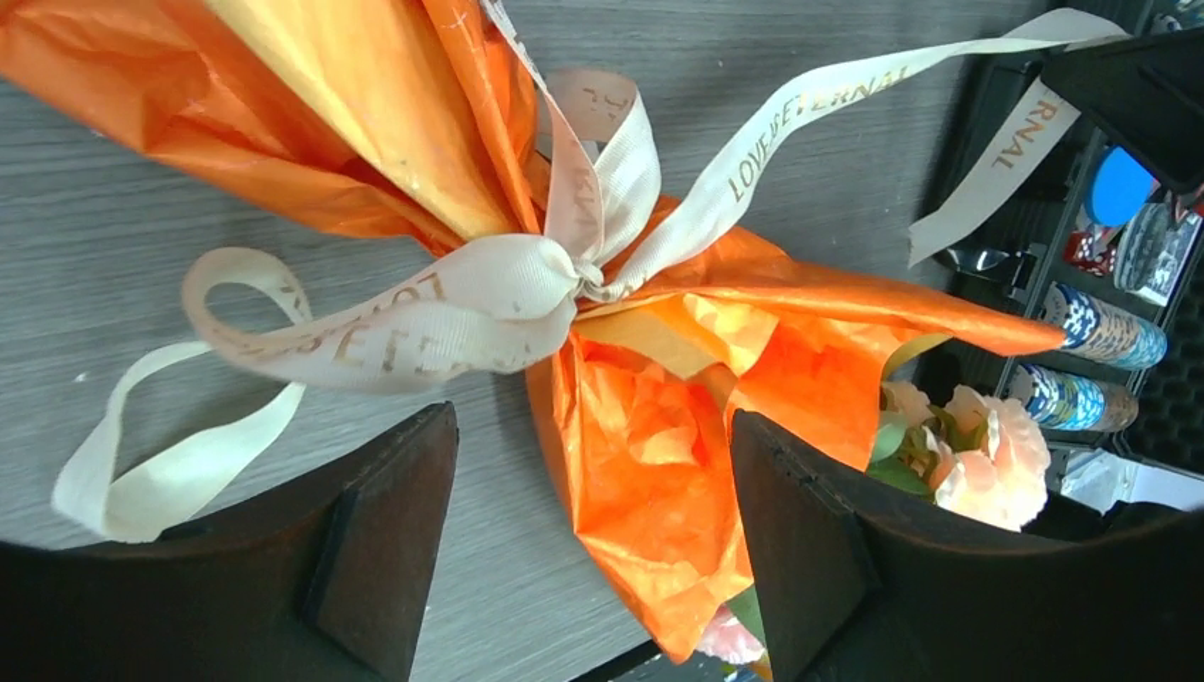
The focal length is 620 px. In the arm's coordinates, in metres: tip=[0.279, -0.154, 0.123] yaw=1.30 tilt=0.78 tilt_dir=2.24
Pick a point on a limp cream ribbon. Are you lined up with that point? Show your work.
Limp cream ribbon: at (479, 316)
Where the gripper would land, going straight down: (452, 326)
Offset right in the picture: about -0.015 m (measured in the arm's xy plane; from this camera angle, the point appears right of the landing spot)
Offset up in the picture: about 0.021 m
Picture right, in the arm's axes = (cos(yaw), sin(yaw)) = (cos(1.30), sin(1.30)) = (0.267, 0.964)
Picture up, in the arm's axes = (-sin(yaw), cos(yaw)) = (-0.964, 0.267)
Move = offset right * picture right + offset up * picture up = -0.015 * (0.267, 0.964) + 0.021 * (-0.964, 0.267) = (-0.024, -0.009) m
Goal = tip + move = (0.279, -0.154) + (-0.024, -0.009) = (0.255, -0.163) m
Distance to move = sqrt((-0.024)^2 + (-0.009)^2) = 0.026 m
Lined up (within 0.02 m)? 0.026 >= 0.02, so no
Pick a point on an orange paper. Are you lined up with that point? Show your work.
Orange paper: at (344, 110)
Where the gripper would land, going straight down: (452, 326)
Offset right in the picture: about -0.044 m
Offset up in the picture: about 0.071 m
Picture right, in the arm's axes = (cos(yaw), sin(yaw)) = (cos(1.30), sin(1.30)) = (0.267, 0.964)
Picture up, in the arm's axes = (-sin(yaw), cos(yaw)) = (-0.964, 0.267)
Move = offset right * picture right + offset up * picture up = -0.044 * (0.267, 0.964) + 0.071 * (-0.964, 0.267) = (-0.080, -0.023) m
Goal = tip + move = (0.279, -0.154) + (-0.080, -0.023) = (0.199, -0.177) m
Distance to move = sqrt((-0.080)^2 + (-0.023)^2) = 0.083 m
Lined up (within 0.02 m)? 0.083 >= 0.02, so no
